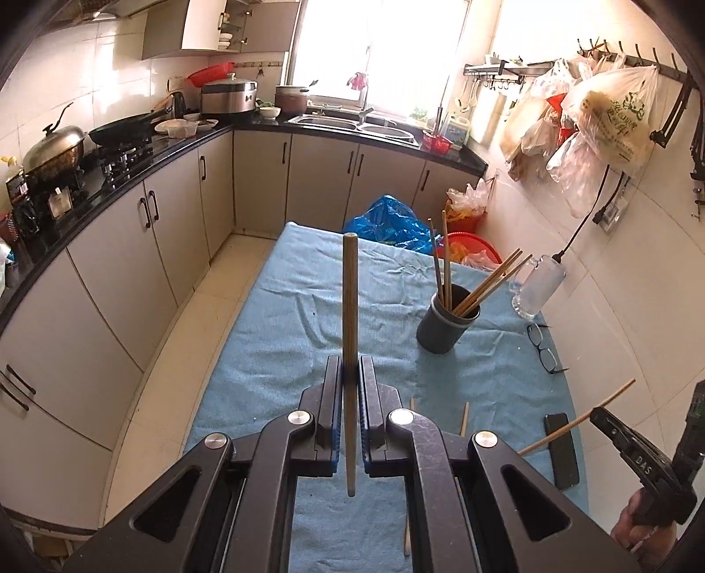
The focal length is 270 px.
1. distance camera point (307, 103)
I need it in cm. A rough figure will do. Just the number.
148
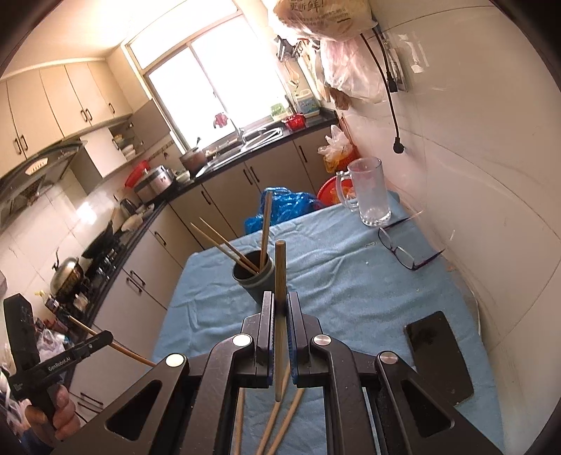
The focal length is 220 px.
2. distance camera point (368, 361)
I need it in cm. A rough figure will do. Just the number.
7
